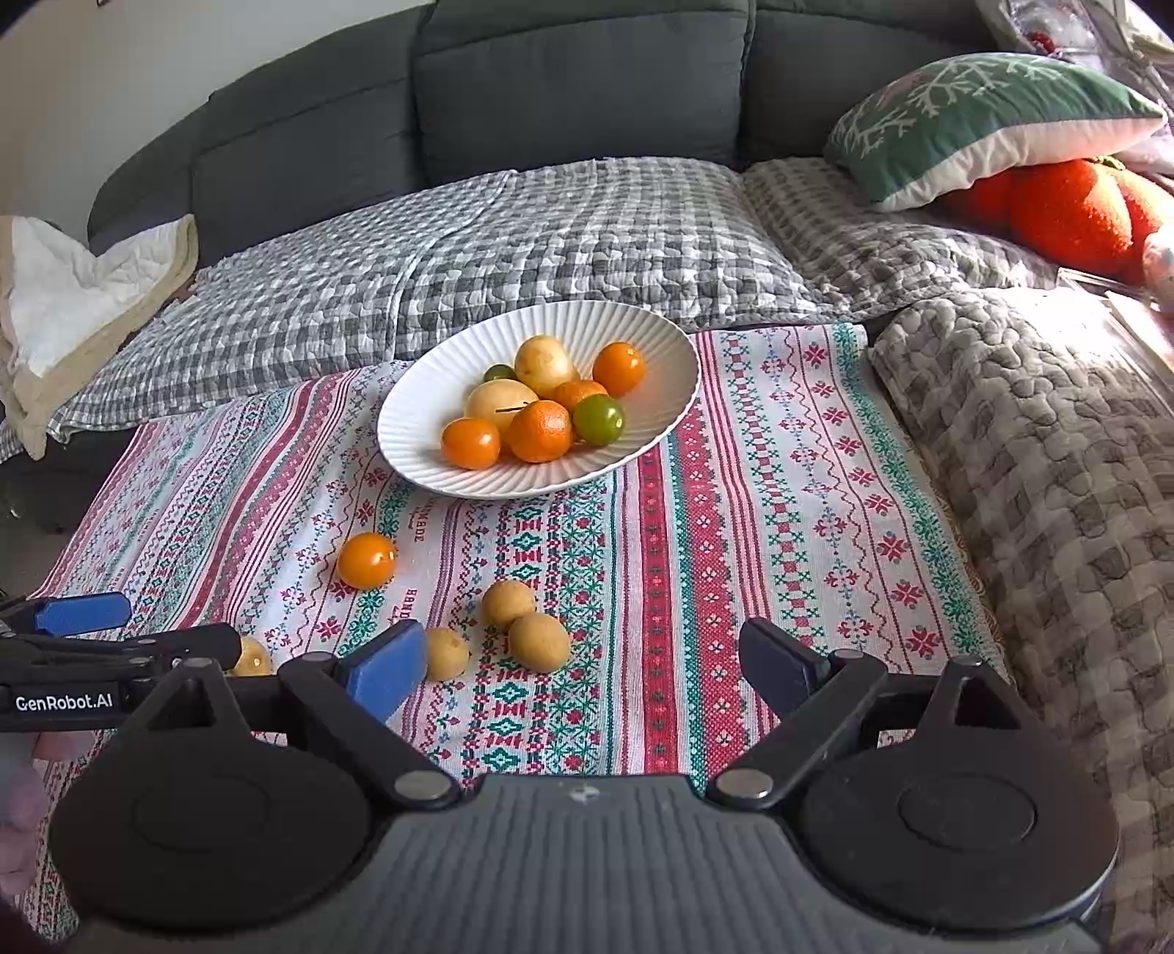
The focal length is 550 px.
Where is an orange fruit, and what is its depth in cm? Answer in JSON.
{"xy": [540, 435], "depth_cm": 30.0}
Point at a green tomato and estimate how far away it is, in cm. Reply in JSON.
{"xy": [596, 419], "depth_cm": 29.9}
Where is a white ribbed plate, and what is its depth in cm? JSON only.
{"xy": [425, 398], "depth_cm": 36.9}
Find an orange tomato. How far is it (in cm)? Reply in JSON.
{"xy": [368, 555], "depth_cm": 28.6}
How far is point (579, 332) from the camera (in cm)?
39.7
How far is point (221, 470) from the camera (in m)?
0.41
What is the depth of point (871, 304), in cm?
34.6
